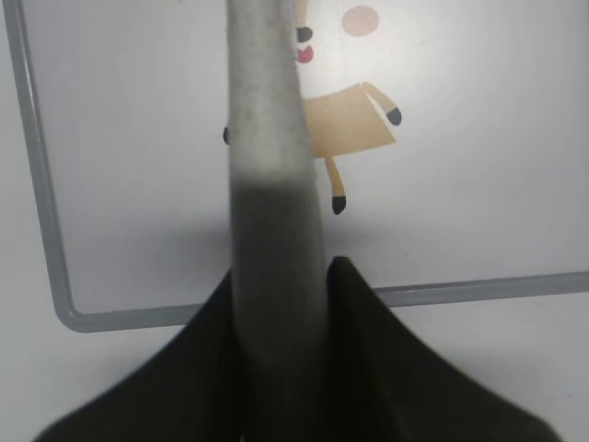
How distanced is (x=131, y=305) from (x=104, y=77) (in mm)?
95

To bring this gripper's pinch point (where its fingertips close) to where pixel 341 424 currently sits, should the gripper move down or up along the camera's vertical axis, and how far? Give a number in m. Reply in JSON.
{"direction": "down", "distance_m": 0.021}

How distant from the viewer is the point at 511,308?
178mm

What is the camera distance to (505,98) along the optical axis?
165mm

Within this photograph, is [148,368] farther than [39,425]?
No

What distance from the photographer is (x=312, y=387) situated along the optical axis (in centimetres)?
8.1

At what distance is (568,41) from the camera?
160 millimetres

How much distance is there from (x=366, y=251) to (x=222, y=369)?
114mm

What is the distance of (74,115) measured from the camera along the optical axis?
0.185 m

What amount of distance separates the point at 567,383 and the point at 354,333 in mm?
144

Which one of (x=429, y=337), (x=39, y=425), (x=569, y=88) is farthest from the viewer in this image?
(x=39, y=425)

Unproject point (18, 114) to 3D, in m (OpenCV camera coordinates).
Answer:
(-0.115, -0.037, 0.189)

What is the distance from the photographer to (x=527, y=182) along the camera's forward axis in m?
0.169

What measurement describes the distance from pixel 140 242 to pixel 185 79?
70 mm

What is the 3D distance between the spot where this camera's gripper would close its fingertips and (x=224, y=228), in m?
0.071

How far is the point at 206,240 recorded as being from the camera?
0.612 feet

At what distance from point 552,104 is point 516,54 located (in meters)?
0.022

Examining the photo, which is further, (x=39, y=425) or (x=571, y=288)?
(x=39, y=425)

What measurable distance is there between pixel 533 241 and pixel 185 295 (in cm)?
14.0

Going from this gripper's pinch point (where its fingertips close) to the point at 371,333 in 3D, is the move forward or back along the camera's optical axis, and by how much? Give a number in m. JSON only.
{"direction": "back", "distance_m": 0.038}

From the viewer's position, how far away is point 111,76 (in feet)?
0.594

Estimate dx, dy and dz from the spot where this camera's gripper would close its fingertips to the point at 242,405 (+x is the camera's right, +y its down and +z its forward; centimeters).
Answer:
(-0.9, 1.4, -3.1)

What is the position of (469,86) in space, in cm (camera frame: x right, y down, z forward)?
(6.3, -4.3, 16.6)

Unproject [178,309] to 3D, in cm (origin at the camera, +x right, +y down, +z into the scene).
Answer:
(-5.0, 4.5, 19.2)

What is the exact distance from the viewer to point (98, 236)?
192mm

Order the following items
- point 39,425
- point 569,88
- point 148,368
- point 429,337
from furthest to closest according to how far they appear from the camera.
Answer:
point 39,425 > point 429,337 > point 569,88 > point 148,368
